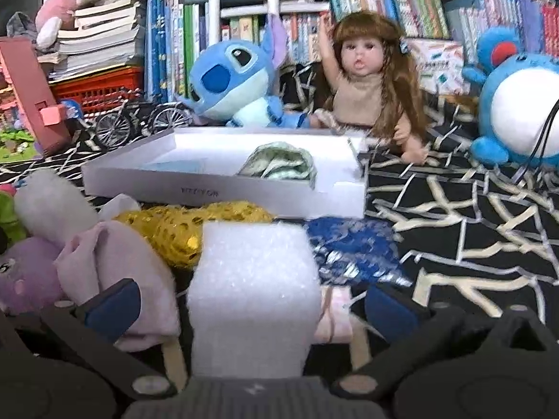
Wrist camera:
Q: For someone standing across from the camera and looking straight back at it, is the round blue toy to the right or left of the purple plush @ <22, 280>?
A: Left.
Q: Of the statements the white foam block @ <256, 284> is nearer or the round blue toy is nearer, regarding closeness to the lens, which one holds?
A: The white foam block is nearer.
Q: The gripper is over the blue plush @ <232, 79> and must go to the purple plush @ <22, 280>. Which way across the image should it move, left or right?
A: Left.
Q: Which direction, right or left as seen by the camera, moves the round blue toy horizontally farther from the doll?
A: Right.
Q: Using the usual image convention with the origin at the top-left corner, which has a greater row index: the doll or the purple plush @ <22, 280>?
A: The purple plush.
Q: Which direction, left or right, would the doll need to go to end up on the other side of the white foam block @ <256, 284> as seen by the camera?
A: Left.
